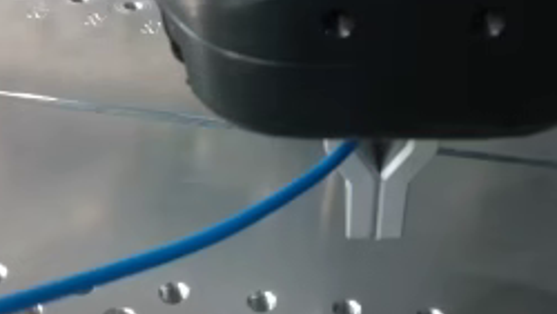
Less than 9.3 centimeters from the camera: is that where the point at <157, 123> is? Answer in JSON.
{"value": false}
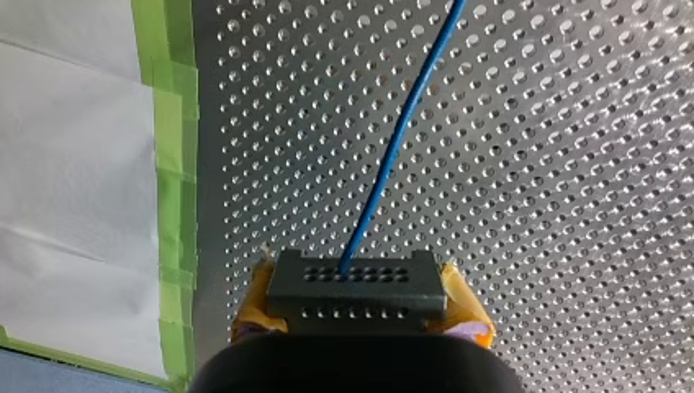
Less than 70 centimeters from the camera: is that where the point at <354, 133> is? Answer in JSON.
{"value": true}
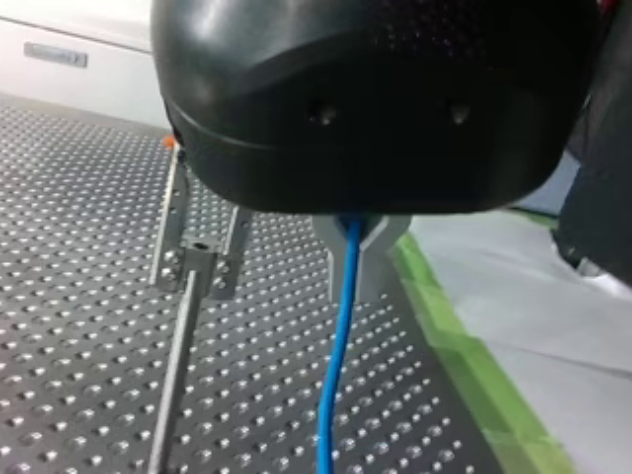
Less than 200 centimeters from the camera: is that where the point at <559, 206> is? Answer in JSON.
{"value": true}
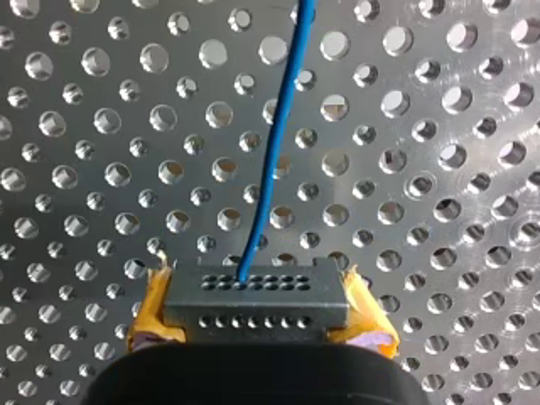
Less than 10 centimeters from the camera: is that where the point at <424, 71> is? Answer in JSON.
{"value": false}
